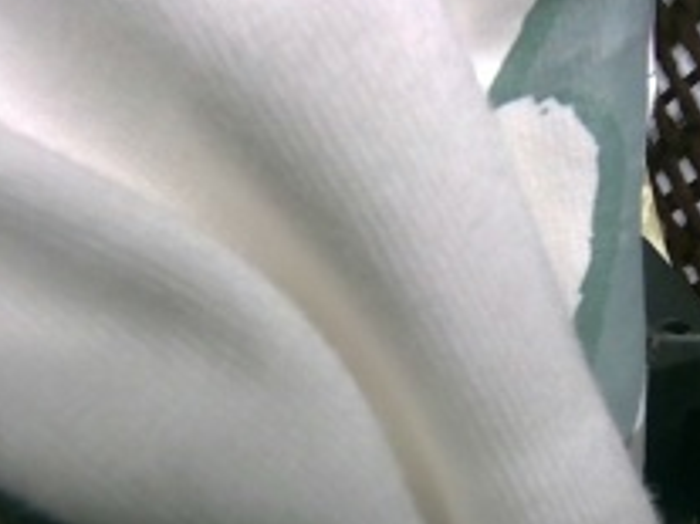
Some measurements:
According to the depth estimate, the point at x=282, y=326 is 6.1 cm from the camera.
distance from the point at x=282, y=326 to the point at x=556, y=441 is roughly 2.5 cm
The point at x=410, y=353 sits 6.1 cm from the camera.
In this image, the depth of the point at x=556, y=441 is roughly 6.0 cm.
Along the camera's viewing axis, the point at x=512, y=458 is 6.0 cm out.
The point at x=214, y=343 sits 6.1 cm from the camera.
